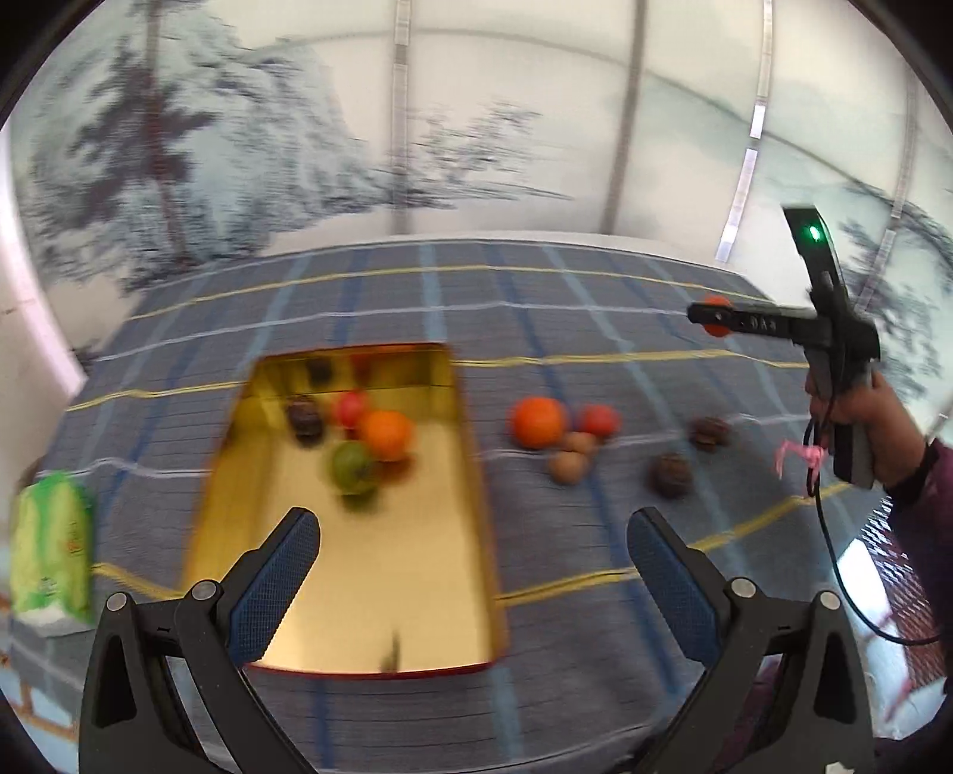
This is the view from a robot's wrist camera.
Question: If the red fruit at [600, 420] tows the orange at [385, 431] behind it, which way is the pair heading in the image, left or right?
Answer: right

Question: Which side edge of the image does the green fruit at [352, 463] manage to be nearer to than the red fruit at [600, 420], left or right?
Answer: left

Question: For someone standing behind the camera and facing the same way, is the green fruit at [352, 463] to their left or right of the dark fruit at [670, 474]?
Answer: left

Question: After a horizontal flip of the picture, would the orange at [385, 431] sit further to the left or right than the dark fruit at [670, 474]?
Answer: right

